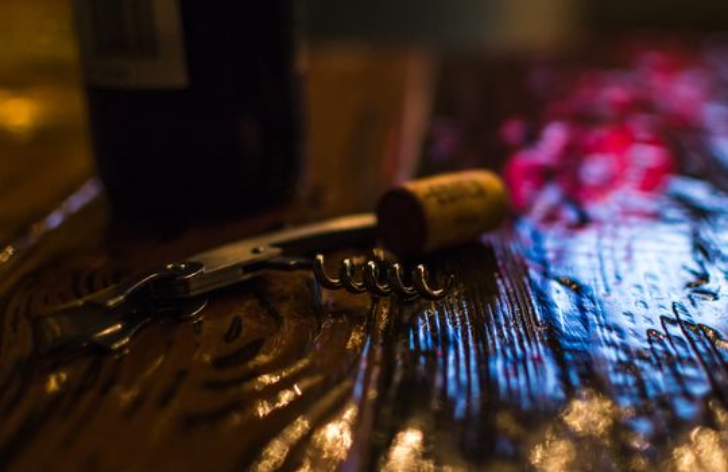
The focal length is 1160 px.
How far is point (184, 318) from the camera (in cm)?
30.1
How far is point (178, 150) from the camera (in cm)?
37.1
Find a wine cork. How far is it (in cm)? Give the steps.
Position in the image: (440, 211)
Edge pixels: (378, 229), (504, 193)
Size in the image = √((504 - 378)² + (229 - 193)²) = 131 px
Physical size ≈ 3.9 cm
Depth = focal length × physical size / size in the image = 1160 × 3.9 / 131 = 34.5 cm
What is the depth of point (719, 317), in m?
0.303
